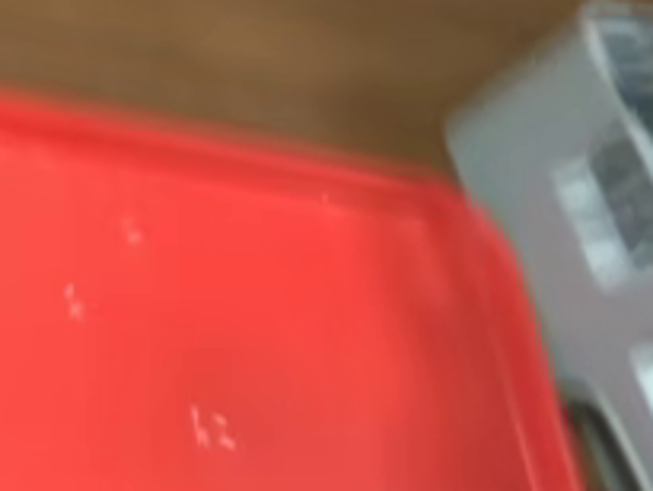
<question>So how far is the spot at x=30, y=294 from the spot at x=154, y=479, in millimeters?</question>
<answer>about 90mm</answer>
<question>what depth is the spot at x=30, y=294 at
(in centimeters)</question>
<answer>about 41.7cm</answer>
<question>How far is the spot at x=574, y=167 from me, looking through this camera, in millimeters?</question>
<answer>about 541mm</answer>
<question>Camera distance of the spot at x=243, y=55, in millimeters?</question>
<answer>about 557mm</answer>
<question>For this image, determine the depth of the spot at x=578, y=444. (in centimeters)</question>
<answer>about 52.3cm</answer>
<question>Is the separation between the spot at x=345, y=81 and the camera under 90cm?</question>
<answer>yes</answer>
